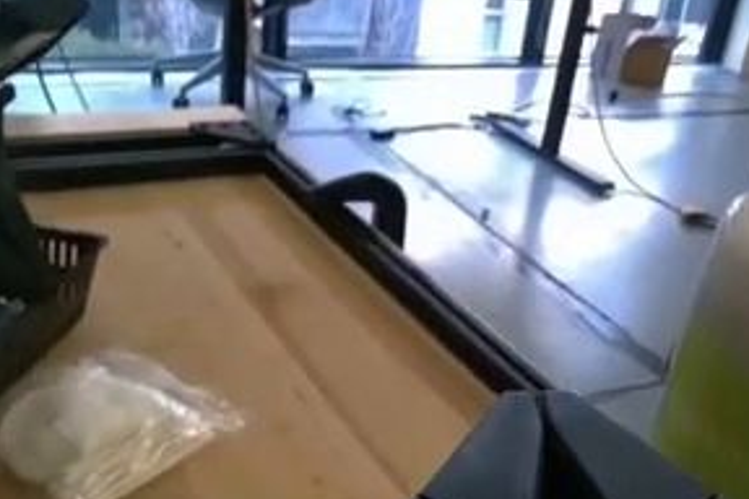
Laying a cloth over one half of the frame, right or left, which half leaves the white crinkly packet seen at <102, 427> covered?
left
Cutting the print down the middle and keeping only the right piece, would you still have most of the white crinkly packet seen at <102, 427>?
no
